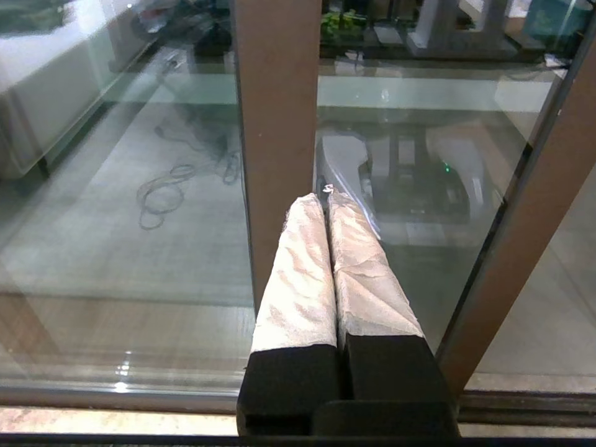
Q: The brown frame post at pixel [277, 137] and pixel [436, 256]: distance? Answer in inches. Digits only.
A: 14.6
Q: Quick one: depth of the brown frame post at pixel [277, 137]? Answer in inches. Digits only.
A: 18.5
Q: Tell me the distance from the viewpoint to pixel [139, 272]. Answer in inches. Digits only.
A: 27.7
Q: For this image, determine the depth of pixel [207, 415]. Answer in inches. Digits only.
A: 39.2
Q: Pixel [436, 256]: less than 60 inches from camera? (Y/N)
A: Y
Q: Say the depth of pixel [31, 343]. Answer in inches. Digits only.
A: 35.2
Q: Tell which is farther away: pixel [587, 391] or pixel [446, 49].
A: pixel [587, 391]
Q: Guess how far pixel [85, 182] is from the lens. Answer in inches. Digits only.
A: 22.2
